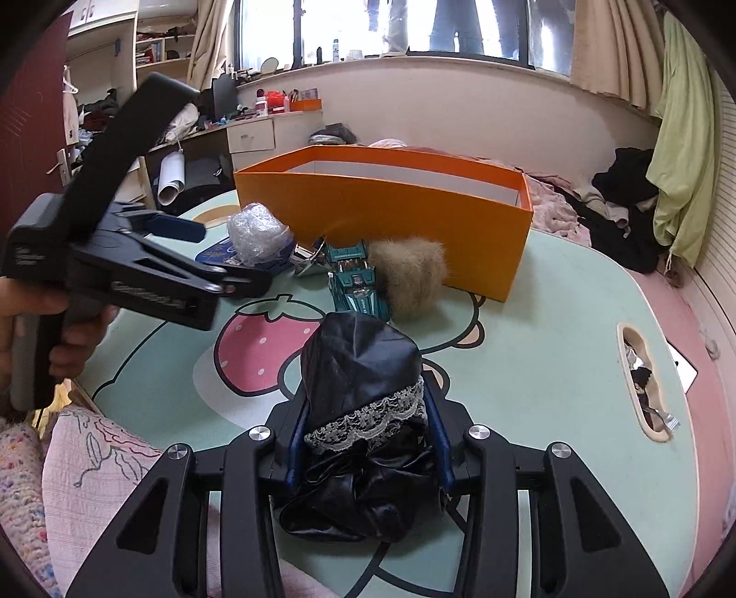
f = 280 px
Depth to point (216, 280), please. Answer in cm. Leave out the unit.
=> 12.4
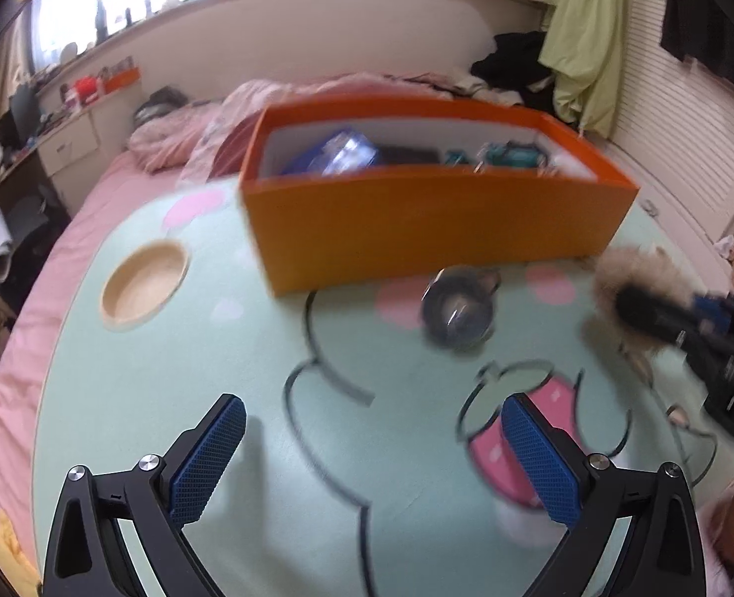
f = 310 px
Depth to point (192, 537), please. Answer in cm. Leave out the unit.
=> 8.1
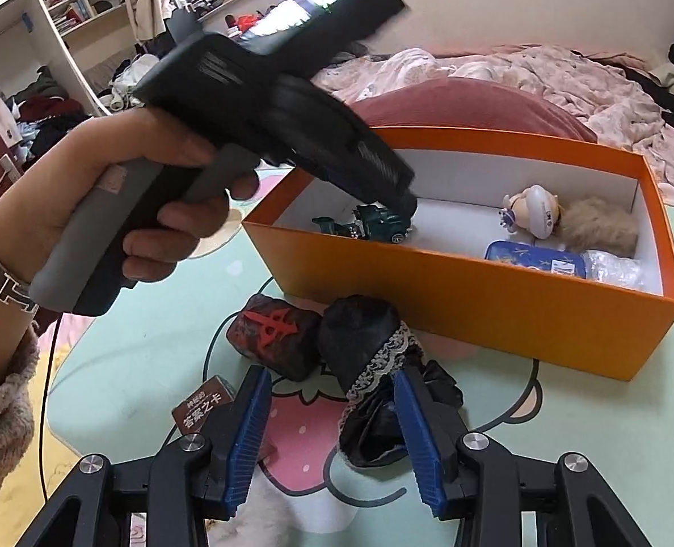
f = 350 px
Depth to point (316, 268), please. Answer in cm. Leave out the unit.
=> 21.3
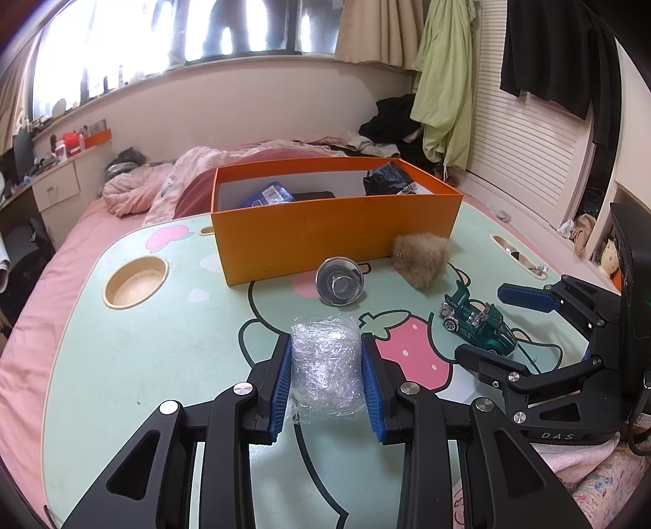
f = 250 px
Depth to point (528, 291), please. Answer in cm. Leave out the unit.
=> 15.4
